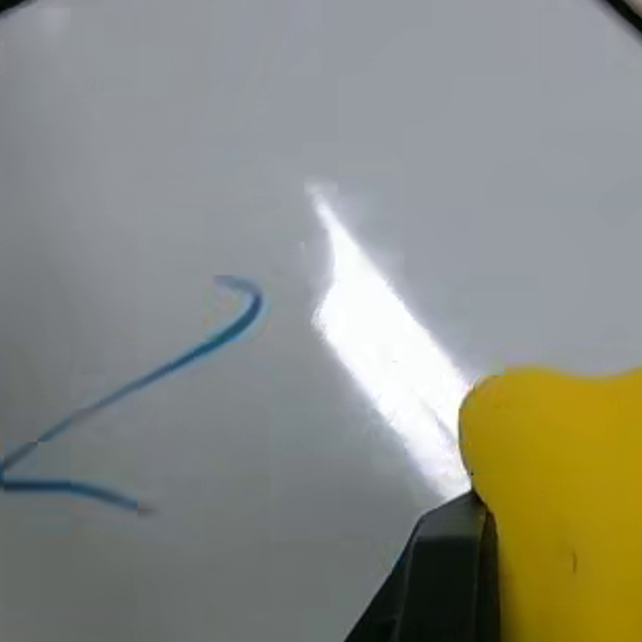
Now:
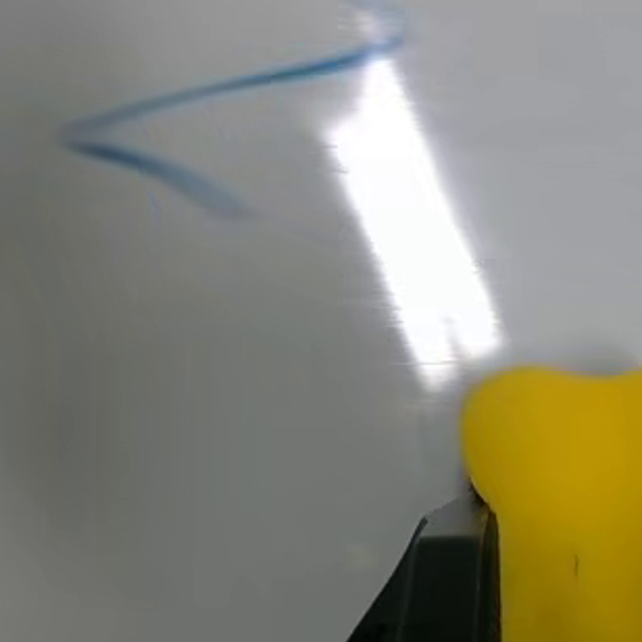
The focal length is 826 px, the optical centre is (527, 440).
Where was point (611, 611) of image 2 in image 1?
moved
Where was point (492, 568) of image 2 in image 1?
on the gripper
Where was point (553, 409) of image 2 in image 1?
moved
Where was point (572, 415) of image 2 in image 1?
moved
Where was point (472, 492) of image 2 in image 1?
on the gripper
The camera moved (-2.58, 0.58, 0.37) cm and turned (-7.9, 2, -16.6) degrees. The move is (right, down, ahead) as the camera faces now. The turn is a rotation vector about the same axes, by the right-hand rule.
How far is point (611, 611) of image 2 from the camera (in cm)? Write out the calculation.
In image 1: it moved, so can't triangulate
Depth by eye ≈ 8.4 cm
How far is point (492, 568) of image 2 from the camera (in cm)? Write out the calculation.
In image 1: it moves with the camera, so can't triangulate
Depth by eye ≈ 8.1 cm
